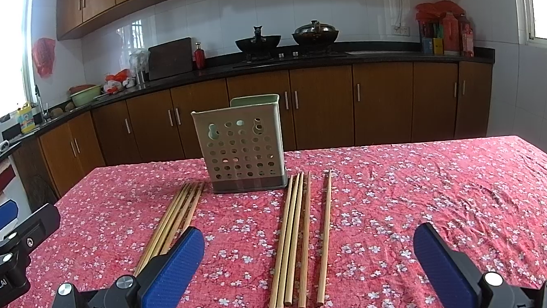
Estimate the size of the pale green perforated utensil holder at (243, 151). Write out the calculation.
Physical span: about 15.5 cm
Edges: (234, 98), (245, 192)
Apparent span = sqrt((245 - 234)^2 + (192 - 98)^2) = 95 px
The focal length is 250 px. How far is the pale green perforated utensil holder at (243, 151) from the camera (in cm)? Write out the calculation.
Distance from the camera = focal length * physical span / apparent span = 250 * 15.5 / 95 = 40.8 cm
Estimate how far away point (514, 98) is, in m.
1.317
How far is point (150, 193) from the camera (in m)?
0.412
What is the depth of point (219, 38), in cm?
178.1
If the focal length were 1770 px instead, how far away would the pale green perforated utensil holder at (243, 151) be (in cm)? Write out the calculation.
Distance from the camera = focal length * physical span / apparent span = 1770 * 15.5 / 95 = 288.8 cm
